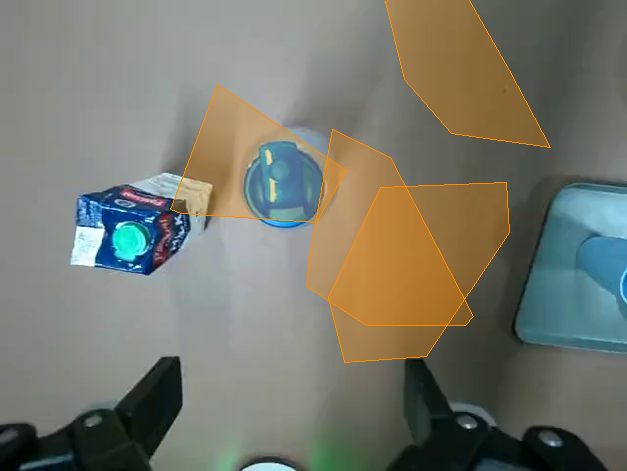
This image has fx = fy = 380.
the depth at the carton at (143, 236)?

35.7 centimeters

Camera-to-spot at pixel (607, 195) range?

53.0 centimeters

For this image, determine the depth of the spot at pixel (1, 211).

54.9 centimeters

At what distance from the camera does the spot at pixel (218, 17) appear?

47.5 centimeters

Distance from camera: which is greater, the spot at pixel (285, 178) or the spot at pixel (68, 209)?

the spot at pixel (68, 209)

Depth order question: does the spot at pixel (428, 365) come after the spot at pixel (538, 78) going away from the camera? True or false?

true

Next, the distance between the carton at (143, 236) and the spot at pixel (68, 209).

27.8 centimeters

